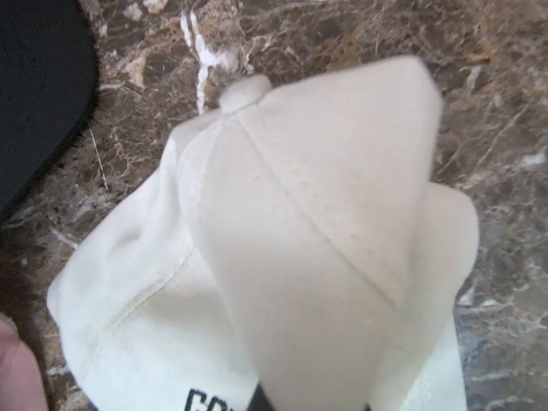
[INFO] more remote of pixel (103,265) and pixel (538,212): pixel (103,265)
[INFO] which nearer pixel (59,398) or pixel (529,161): pixel (529,161)
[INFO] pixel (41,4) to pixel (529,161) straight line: 9.7in
